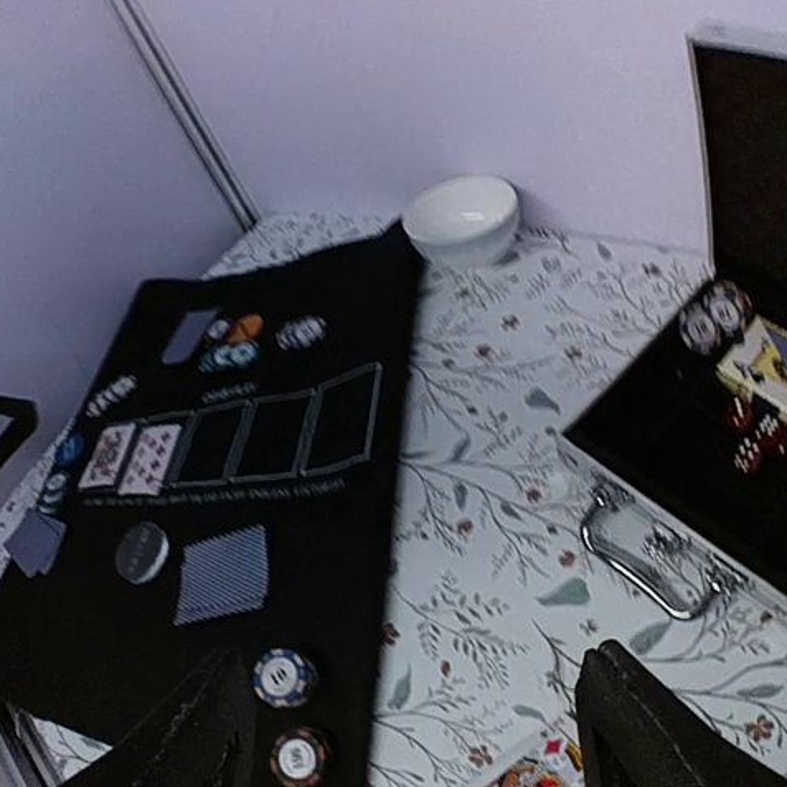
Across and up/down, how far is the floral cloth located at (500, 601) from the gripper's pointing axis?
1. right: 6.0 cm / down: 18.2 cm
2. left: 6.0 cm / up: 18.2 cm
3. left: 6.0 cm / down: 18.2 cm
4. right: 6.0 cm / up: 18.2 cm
1.
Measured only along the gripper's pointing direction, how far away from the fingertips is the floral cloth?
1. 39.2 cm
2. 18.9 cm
2.
